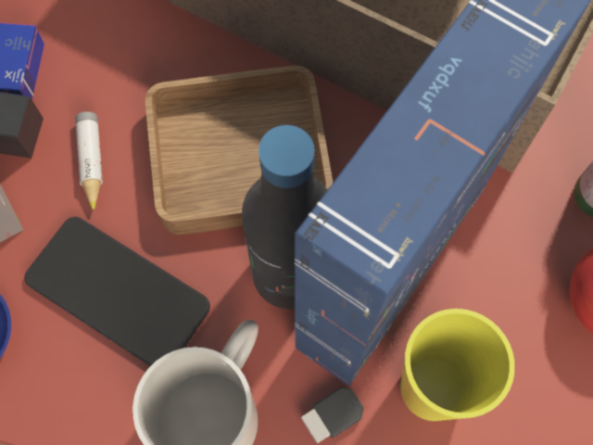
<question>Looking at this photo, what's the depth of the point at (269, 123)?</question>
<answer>Depth: 27.4 inches.</answer>
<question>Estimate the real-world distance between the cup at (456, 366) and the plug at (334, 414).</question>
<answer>The distance is about 3.9 inches.</answer>
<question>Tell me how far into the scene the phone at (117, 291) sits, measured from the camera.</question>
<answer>Roughly 25.1 inches from the viewpoint.</answer>
